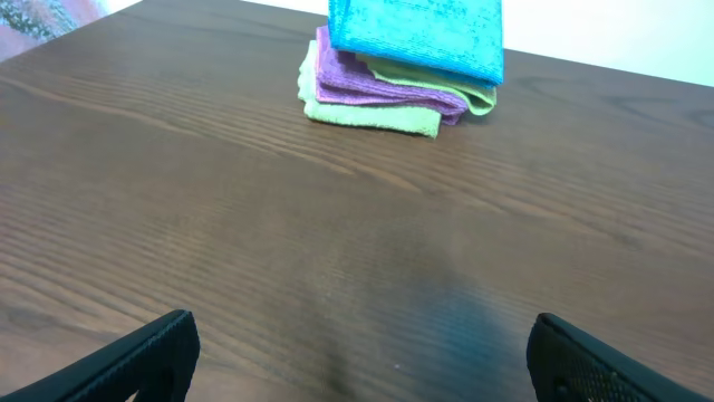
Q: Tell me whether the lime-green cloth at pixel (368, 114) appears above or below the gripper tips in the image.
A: In the image, the lime-green cloth at pixel (368, 114) is above the gripper tips.
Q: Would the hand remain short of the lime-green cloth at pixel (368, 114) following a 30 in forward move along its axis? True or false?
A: False.
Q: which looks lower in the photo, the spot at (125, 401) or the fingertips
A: In the photo, the spot at (125, 401) appears lower than the fingertips.
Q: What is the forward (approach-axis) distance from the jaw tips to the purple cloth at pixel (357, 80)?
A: 28.2 cm in the pointing direction.
